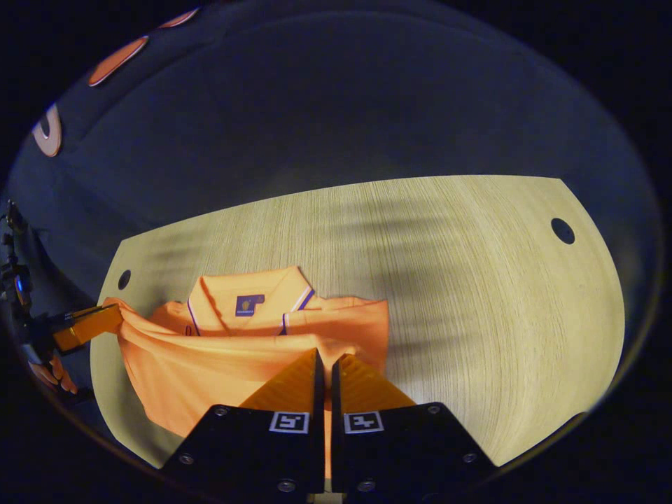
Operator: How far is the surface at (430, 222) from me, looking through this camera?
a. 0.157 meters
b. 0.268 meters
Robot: b
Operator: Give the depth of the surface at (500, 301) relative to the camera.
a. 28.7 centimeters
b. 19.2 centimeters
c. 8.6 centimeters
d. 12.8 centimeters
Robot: b
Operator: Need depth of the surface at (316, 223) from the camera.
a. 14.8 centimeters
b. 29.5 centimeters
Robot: b
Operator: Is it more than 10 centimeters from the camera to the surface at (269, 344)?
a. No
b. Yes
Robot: b
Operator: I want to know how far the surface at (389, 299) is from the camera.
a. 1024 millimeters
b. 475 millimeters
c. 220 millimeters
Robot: c
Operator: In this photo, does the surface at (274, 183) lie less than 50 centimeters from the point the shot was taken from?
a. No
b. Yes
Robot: b
